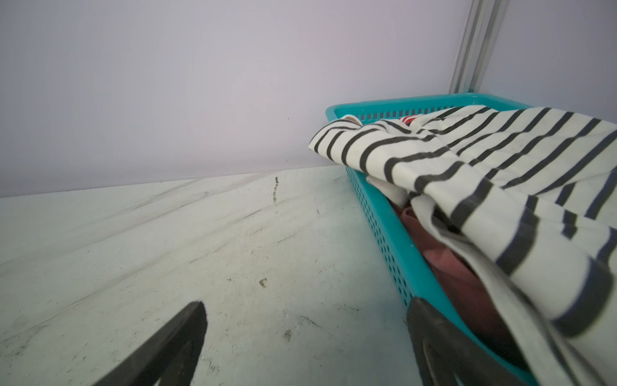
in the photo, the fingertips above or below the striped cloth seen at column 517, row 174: below
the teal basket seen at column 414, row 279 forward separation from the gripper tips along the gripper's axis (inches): 0.7
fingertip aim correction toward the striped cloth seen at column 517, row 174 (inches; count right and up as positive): 7.8, 0.3
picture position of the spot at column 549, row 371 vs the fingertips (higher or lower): lower
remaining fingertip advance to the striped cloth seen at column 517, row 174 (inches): 4.7
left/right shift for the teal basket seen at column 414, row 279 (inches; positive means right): 2.2
